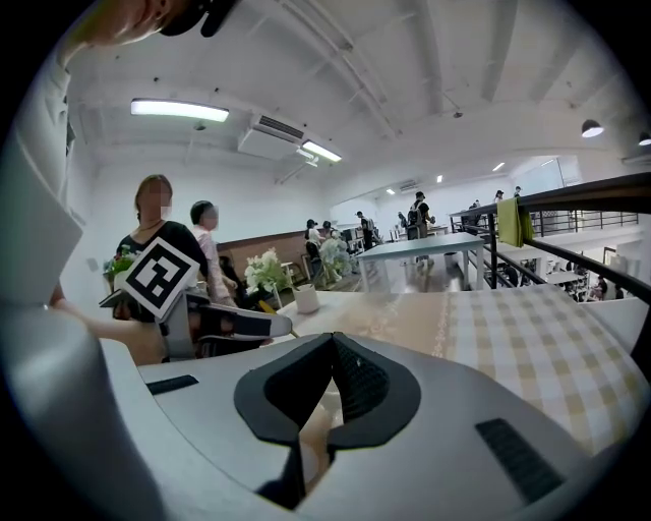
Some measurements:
The camera's distance to the surface at (450,297) comes out to 14.7 inches.
The camera's distance to the surface at (340,320) comes out to 16.9 inches.
The camera's distance to the surface at (197,319) comes out to 4.7 inches.
The camera's distance to the surface at (378,158) comes out to 128.0 inches.
